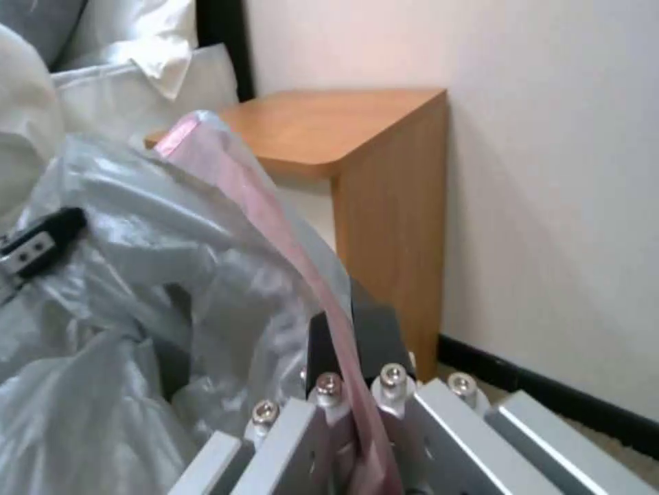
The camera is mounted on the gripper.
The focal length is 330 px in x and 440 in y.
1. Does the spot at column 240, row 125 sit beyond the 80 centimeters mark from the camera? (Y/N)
N
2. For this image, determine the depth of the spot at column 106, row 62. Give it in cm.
63.3 centimeters
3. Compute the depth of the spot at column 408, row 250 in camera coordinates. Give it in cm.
52.5 centimeters
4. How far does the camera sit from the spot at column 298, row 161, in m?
0.350 meters
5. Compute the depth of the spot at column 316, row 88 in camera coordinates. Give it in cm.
73.0 centimeters
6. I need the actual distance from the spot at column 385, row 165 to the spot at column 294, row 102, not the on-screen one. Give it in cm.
28.2 centimeters
